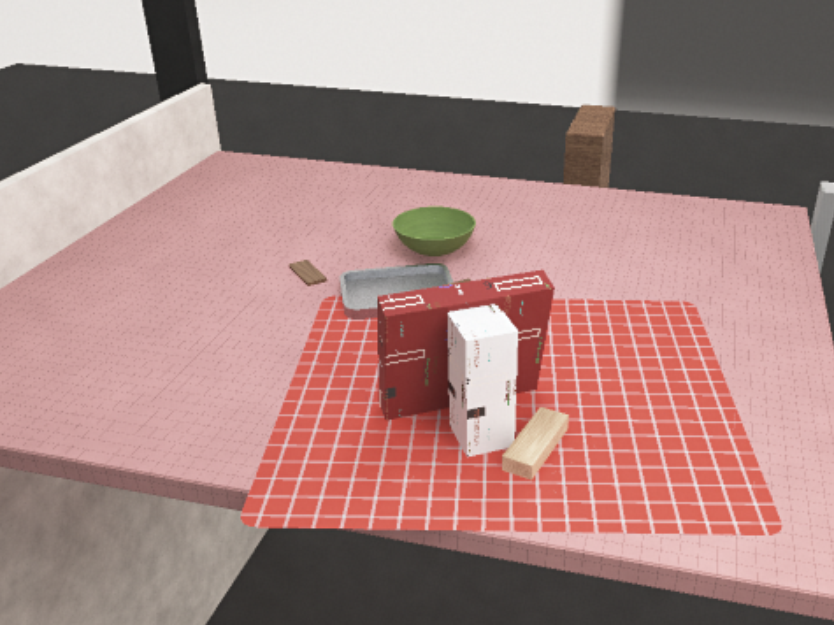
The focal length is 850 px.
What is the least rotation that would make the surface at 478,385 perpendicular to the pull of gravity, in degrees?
90
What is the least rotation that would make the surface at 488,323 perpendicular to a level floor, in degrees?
90
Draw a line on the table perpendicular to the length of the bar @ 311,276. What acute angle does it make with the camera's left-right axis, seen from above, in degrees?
28
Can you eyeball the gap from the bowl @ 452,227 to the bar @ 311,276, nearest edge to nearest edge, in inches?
4.9
